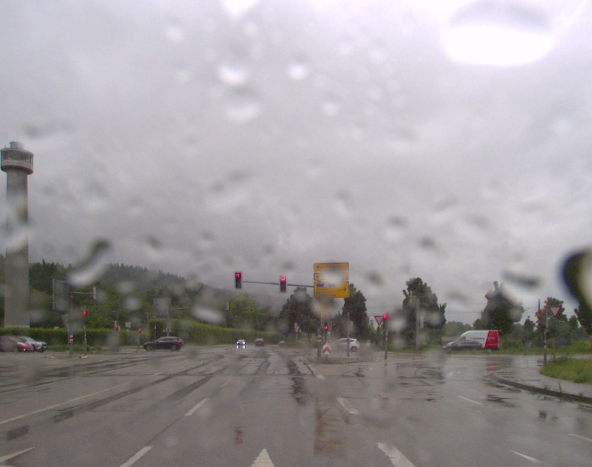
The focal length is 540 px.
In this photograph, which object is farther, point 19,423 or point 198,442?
point 19,423

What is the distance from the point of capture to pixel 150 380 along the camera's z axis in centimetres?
1782

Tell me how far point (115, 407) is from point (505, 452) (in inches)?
315

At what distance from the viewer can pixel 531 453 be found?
22.9ft

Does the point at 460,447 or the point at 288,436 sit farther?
the point at 288,436

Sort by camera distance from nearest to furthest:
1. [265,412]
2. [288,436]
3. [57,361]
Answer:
[288,436]
[265,412]
[57,361]

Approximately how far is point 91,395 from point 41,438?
5707mm

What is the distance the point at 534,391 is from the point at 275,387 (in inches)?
328

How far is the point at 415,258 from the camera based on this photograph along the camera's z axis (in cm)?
3950

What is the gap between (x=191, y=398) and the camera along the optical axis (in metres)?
13.1

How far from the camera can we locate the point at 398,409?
11.3m

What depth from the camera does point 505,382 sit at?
20.5 meters

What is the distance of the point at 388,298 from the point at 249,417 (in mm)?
30530

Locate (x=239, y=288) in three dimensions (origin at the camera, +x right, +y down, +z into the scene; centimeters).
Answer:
(-426, 417, 4015)

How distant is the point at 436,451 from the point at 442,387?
11028 mm

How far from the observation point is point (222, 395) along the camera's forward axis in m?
13.7

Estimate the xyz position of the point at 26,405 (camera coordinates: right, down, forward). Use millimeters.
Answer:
(-6194, 3874, 11717)

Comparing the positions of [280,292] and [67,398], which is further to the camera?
[280,292]

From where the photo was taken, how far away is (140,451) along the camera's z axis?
684cm

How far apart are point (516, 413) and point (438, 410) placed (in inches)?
61.9

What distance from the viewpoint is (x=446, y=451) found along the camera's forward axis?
699 centimetres

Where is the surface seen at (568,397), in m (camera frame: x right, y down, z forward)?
(7.79, 4.66, 15.15)

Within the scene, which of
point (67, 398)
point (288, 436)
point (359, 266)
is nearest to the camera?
point (288, 436)
